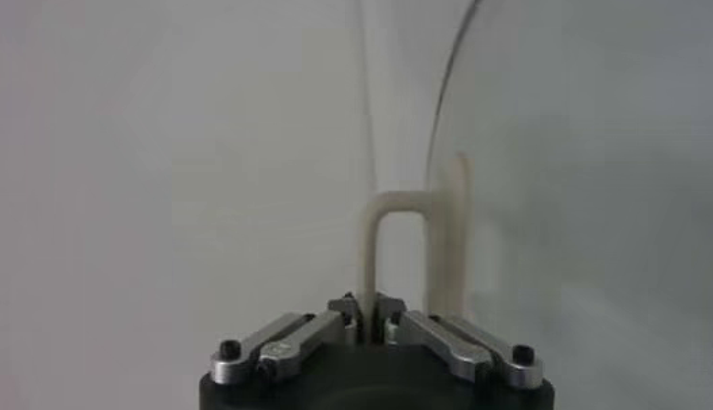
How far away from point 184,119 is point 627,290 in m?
0.485

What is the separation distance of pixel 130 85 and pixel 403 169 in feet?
1.101

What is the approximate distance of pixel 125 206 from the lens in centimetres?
53.4

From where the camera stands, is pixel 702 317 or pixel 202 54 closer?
pixel 702 317

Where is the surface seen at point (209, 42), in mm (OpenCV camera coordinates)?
(-175, -192, 517)

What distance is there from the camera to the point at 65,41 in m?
0.495

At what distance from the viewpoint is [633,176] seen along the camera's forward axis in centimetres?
18.0

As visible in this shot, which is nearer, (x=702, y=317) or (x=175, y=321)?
(x=702, y=317)

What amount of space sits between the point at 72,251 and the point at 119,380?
0.179m

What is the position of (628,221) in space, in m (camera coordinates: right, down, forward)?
(0.113, 0.007, 0.186)

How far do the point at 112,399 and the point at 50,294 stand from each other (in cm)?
15.8

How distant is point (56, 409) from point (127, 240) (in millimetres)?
243

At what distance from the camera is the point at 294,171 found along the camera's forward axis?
555 mm

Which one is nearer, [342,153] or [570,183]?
[570,183]

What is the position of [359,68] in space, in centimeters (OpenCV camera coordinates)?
(0.3, -16.8, 54.5)

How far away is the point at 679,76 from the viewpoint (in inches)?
6.11

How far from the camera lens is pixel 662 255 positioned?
17.3cm

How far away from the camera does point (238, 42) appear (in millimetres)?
522

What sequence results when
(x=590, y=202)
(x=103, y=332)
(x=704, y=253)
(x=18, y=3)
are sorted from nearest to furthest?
(x=704, y=253)
(x=590, y=202)
(x=18, y=3)
(x=103, y=332)

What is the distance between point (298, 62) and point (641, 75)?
425 millimetres

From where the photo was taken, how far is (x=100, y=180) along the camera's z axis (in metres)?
0.525

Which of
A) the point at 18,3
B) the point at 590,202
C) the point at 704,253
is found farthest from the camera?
the point at 18,3

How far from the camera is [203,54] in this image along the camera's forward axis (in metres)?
0.519
